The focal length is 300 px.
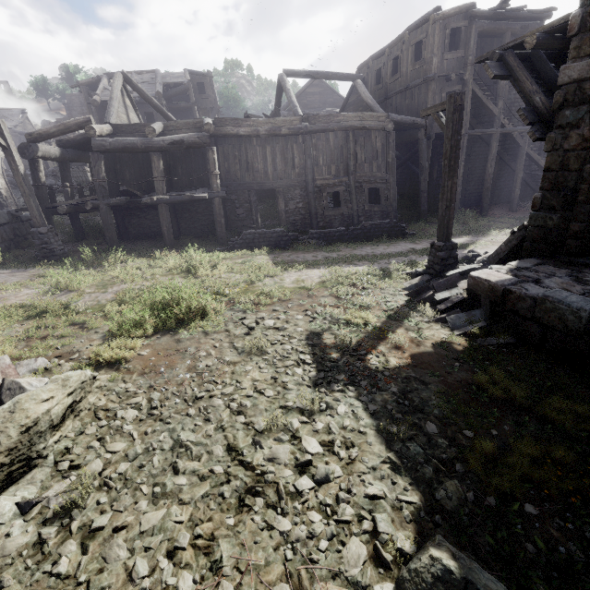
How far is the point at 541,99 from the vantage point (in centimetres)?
699

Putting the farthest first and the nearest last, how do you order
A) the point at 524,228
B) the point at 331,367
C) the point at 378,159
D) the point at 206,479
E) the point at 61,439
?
the point at 378,159 > the point at 524,228 > the point at 331,367 > the point at 61,439 > the point at 206,479

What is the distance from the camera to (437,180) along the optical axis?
20.3 m

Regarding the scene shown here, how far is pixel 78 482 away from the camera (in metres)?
3.25

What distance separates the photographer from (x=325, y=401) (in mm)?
4355

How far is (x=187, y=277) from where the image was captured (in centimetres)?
927

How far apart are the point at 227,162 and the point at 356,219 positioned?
767 cm

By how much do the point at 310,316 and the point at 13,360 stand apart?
5684 mm

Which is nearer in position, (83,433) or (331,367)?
(83,433)

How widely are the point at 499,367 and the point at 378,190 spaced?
568 inches

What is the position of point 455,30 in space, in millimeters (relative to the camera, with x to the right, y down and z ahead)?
(8923, -14672, 16388)

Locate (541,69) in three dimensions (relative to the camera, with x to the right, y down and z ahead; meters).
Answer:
(6.33, -5.79, 7.58)

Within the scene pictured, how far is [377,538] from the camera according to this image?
2760 millimetres

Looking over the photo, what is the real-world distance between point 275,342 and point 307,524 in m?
3.23

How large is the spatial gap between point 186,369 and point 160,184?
1033 cm

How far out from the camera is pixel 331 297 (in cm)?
790

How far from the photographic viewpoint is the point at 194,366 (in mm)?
5141

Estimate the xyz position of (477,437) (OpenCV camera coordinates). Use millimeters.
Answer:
(2332, 1811, 3775)

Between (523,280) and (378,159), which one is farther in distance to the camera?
(378,159)

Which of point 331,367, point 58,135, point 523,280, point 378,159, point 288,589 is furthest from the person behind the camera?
point 378,159

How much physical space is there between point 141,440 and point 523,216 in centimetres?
2338

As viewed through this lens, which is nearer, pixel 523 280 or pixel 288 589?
pixel 288 589

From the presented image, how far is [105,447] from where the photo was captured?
3.63 m
